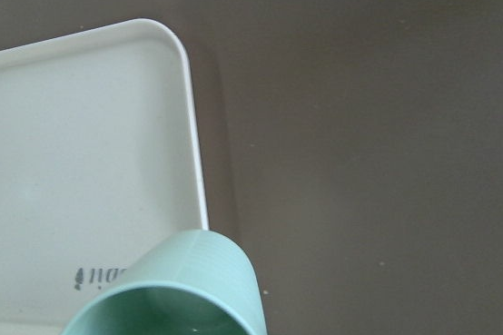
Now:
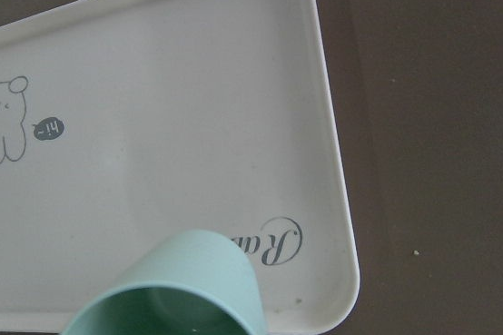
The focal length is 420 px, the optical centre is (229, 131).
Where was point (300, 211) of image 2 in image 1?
hidden
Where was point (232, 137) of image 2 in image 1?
[124, 181]
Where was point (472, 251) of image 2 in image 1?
[303, 293]
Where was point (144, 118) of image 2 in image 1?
[54, 158]
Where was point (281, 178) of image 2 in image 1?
[160, 220]
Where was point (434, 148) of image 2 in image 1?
[278, 205]
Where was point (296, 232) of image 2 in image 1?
hidden
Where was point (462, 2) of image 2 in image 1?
[304, 83]
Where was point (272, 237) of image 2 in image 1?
hidden
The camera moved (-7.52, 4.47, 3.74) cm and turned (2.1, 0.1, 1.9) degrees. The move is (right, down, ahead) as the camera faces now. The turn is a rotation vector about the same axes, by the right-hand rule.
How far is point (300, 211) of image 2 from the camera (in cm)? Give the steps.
Same point in image 1: hidden, so can't triangulate
Depth by eye ≈ 24.1 cm
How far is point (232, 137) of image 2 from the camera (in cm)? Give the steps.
Same point in image 1: (124, 181)
Lens distortion: small
Corrected for the turn = (124, 181) rotated by (-2.1, -0.1, -1.9) degrees = (125, 200)
Shift in x = 125 - 232 = -107 px
Pixels from centre = 125 - 229 = -104 px
Depth = (focal length · move right - pixels from centre · move ahead) / shift = (420 · (-7.52) - (-104) · 3.74) / (-107) = (-3158.4 - (-388.96)) / (-107) = -2769.44 / (-107) = 25.9 cm
